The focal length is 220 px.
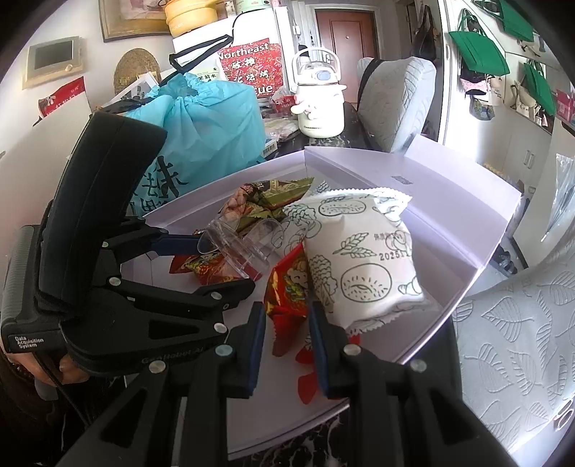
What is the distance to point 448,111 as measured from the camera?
117.2 cm

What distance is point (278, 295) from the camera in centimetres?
12.3

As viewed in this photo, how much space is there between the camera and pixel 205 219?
237mm

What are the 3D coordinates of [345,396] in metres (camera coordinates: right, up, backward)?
(0.020, -0.056, -0.059)

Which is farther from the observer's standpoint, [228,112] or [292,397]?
[228,112]

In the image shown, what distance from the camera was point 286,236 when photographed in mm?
179

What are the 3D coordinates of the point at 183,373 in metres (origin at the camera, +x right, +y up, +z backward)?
(-0.038, -0.050, -0.062)

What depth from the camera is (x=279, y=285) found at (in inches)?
5.07

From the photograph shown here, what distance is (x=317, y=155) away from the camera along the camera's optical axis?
23.7cm

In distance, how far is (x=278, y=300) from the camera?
12.0 centimetres

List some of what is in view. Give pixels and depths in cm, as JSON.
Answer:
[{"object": "red snack packet", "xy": [288, 284], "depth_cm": 13.5}]

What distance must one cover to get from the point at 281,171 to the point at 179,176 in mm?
114

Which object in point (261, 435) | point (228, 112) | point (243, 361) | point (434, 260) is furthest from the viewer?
point (228, 112)

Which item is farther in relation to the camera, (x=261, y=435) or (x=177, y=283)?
(x=177, y=283)

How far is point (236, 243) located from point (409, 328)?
151mm

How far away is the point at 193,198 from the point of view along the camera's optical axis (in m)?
0.217

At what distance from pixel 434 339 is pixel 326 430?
0.344 ft

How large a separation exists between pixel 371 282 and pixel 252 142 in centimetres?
21.7
